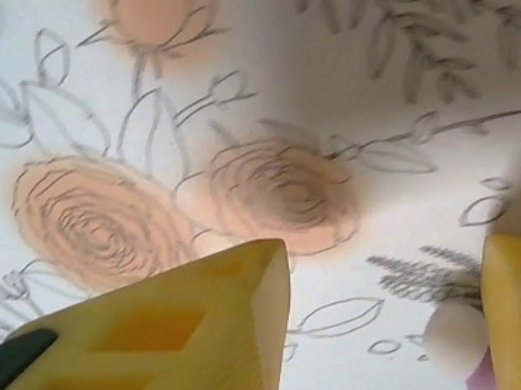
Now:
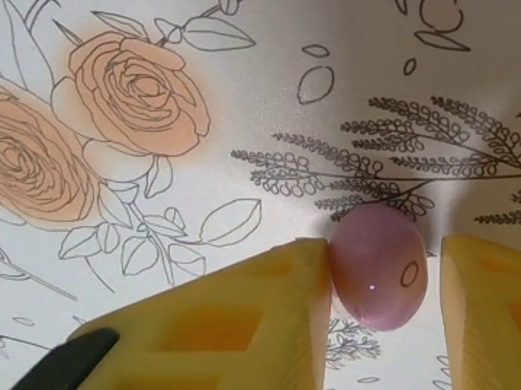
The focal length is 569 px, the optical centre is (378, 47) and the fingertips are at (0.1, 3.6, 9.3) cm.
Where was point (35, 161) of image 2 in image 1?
[129, 243]
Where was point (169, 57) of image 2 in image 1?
[333, 170]
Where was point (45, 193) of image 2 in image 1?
[129, 272]
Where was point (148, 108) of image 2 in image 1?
[289, 210]
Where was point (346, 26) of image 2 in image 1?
out of view
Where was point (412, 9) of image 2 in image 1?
out of view
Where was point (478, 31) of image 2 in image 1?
out of view
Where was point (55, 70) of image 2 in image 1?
[193, 165]
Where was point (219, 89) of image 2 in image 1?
[378, 203]
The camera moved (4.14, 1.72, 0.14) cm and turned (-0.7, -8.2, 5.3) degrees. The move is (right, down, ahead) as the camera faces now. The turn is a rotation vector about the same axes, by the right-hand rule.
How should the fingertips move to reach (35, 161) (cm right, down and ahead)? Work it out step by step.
In image 1: (129, 243)
Lens distortion: small
Without the rotation = (129, 243) rotated by (0.7, 8.2, -5.3) degrees = (239, 244)
Shift in x = 239 - 35 = 204 px
Pixels from centre = 239 - 378 = -139 px
Depth = (focal length * move right - pixels from centre * move ahead) / shift = (569 * 4.14 - (-139) * 0.14) / 204 = (2355.66 - (-19.46)) / 204 = 2375.12 / 204 = 11.6 cm
Right of the camera ~ -7.1 cm
Down from the camera ~ 2.4 cm
Offset = (right, down, depth) - fingertips = (-7.1, 2.4, 11.6) - (0.1, 3.6, 9.3) = (-7.2, -1.2, 2.3) cm
Is that point where the fingertips would close? no
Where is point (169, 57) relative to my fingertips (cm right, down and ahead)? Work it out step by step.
In image 1: (333, 170)
Lens distortion: small
Without the rotation = (333, 170) rotated by (0.7, 8.2, -5.3) degrees = (426, 163)
Shift in x = 426 - 169 = 257 px
Pixels from centre = 426 - 378 = 48 px
Depth = (focal length * move right - pixels from centre * move ahead) / shift = (569 * 4.14 - 48 * 0.14) / 257 = (2355.66 - 6.72) / 257 = 2348.94 / 257 = 9.1 cm
Right of the camera = (x - centre x) * depth / focal length = (169 - 378) * 9.1 / 569 = -3.3 cm
Down from the camera = (y - centre y) * depth / focal length = (57 - 47) * 9.1 / 569 = 0.2 cm
Offset = (right, down, depth) - fingertips = (-3.3, 0.2, 9.1) - (0.1, 3.6, 9.3) = (-3.4, -3.4, -0.2) cm
Is that point where the fingertips would close? no
